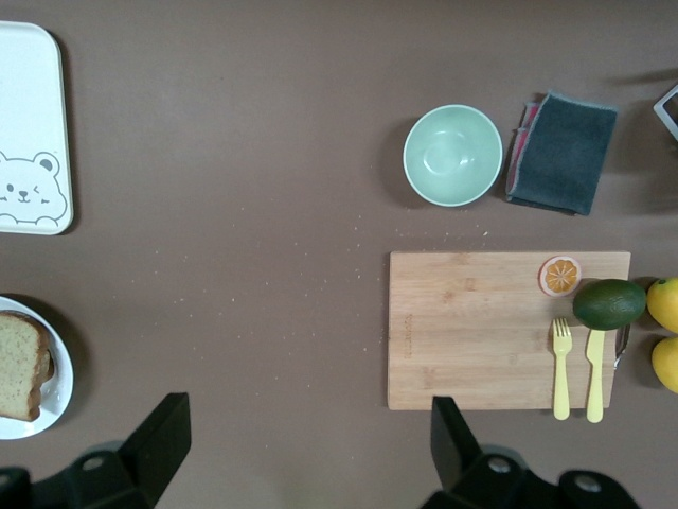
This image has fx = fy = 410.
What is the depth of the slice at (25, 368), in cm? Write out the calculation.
Real size ≈ 14.5 cm
Endpoints: (25, 315), (25, 420)
Size in pixels = 420 - 315 = 105 px
Distance = focal length × real size / size in pixels = 410 × 14.5 / 105 = 56.6 cm
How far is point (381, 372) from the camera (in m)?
0.608
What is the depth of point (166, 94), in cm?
53.4
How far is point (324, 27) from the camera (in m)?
0.515
